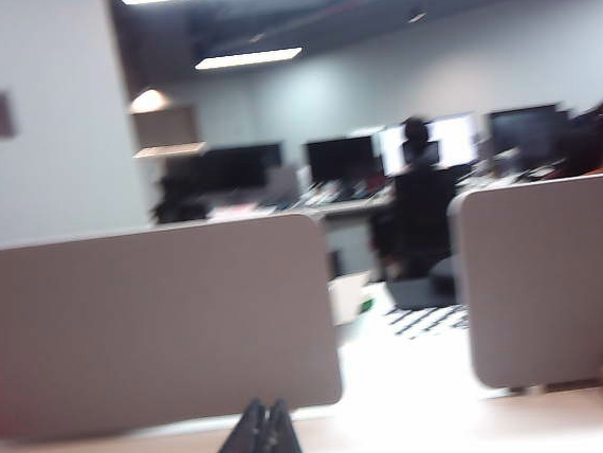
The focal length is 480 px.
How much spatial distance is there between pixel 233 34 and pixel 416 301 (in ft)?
13.483

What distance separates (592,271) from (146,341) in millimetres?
686

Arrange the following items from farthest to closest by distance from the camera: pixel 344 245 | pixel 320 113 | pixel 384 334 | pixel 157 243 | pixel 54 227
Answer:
pixel 320 113, pixel 344 245, pixel 54 227, pixel 384 334, pixel 157 243

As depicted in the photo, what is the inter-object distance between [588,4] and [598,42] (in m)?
0.317

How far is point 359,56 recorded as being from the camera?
4497 mm

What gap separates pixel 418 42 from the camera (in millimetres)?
4327

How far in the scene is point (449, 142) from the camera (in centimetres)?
350.7

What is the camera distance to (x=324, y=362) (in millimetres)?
748

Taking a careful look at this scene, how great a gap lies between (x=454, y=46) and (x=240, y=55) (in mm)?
1985

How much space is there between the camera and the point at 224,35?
4718 millimetres

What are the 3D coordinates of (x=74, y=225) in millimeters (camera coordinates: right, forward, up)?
(-1160, 2508, 2)

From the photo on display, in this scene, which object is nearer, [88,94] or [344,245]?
[88,94]

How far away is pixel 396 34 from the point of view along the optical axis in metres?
4.377

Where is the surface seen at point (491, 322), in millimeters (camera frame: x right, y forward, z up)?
(297, 745, -150)

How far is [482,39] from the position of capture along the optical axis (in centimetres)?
415.1

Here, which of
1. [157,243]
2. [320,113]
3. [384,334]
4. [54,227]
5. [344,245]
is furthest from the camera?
[320,113]

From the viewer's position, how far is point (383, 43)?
14.500 ft

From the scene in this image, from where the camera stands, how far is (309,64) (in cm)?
462.0

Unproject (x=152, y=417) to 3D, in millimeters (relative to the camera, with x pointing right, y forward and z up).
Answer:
(-238, 777, -306)

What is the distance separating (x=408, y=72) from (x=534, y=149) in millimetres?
1293

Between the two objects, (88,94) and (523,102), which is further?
(523,102)

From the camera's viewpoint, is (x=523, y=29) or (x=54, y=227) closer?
(x=54, y=227)

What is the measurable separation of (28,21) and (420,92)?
10.214 ft
